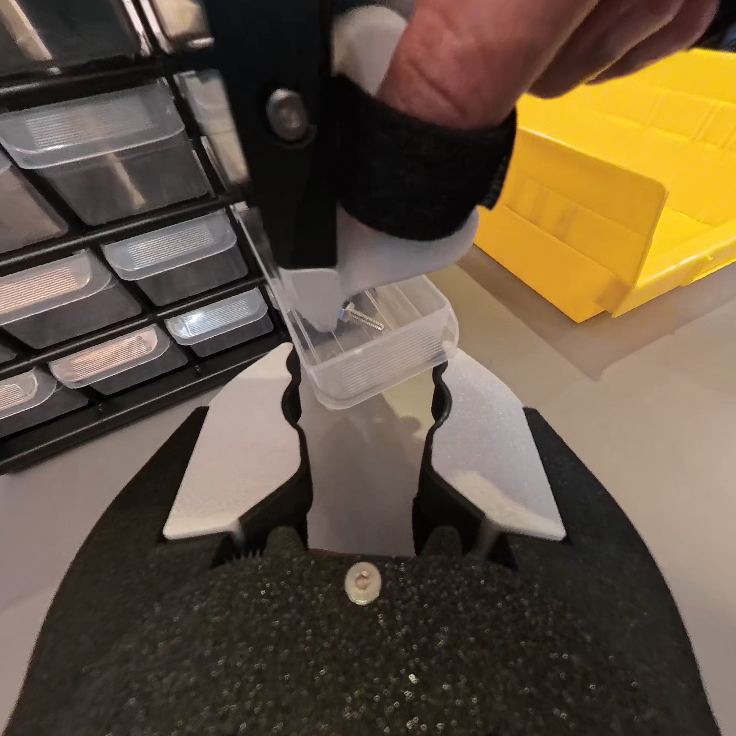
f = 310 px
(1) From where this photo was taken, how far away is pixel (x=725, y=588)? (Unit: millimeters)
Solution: 134 millimeters
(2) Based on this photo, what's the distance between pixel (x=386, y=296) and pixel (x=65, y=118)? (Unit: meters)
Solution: 0.127 meters
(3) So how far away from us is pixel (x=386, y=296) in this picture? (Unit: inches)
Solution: 5.5 inches
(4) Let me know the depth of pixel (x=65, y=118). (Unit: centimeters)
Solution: 10.5 centimeters
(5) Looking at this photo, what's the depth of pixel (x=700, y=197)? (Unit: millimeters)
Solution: 274 millimeters
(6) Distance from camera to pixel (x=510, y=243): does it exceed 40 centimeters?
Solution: No
